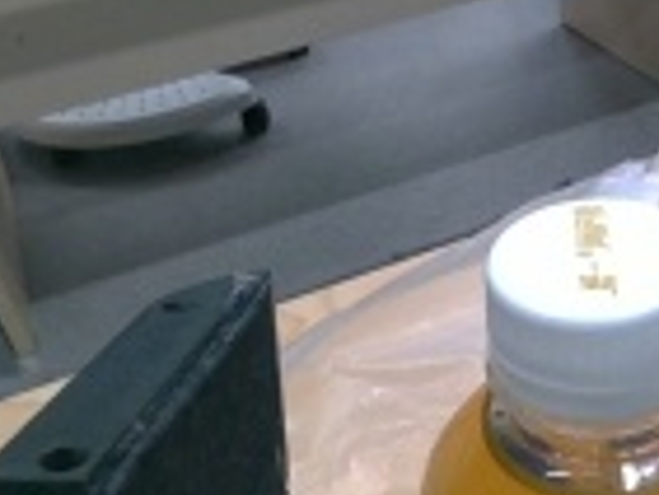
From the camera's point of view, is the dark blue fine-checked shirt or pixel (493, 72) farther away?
Dark blue fine-checked shirt not visible.

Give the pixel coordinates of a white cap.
(600, 305)

